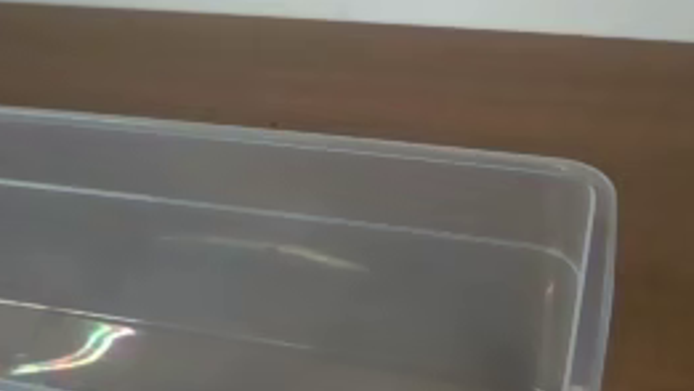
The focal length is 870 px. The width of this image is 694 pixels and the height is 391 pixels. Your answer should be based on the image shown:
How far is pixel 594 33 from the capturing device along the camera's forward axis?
60.8 cm

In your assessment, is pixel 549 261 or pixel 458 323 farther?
pixel 458 323

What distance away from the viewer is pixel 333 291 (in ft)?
1.127

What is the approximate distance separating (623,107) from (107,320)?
315 mm

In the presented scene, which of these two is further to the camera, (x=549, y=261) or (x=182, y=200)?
(x=182, y=200)

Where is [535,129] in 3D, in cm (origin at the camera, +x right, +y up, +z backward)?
(11.1, 3.9, -49.8)

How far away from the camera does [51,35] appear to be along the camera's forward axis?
67.7 centimetres

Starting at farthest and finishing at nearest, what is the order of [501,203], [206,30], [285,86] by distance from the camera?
[206,30], [285,86], [501,203]

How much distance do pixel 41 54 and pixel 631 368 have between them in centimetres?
48.9

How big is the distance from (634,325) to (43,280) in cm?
25.4

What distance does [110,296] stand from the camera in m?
0.384

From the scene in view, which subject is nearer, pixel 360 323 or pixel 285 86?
pixel 360 323

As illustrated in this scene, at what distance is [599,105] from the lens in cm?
51.6

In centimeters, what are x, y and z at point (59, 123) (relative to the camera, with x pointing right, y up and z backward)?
(-11.2, 2.9, -34.5)

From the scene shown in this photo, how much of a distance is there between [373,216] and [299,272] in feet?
0.148

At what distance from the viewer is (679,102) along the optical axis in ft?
1.665

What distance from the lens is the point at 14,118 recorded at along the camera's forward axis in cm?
35.1

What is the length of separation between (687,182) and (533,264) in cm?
18.2

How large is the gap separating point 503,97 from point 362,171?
0.248 m

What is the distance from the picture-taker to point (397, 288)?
0.332 meters

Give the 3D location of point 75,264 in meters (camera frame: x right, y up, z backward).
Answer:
(-0.115, -0.029, -0.380)

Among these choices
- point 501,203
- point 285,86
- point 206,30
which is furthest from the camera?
point 206,30

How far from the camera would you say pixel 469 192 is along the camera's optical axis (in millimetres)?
297
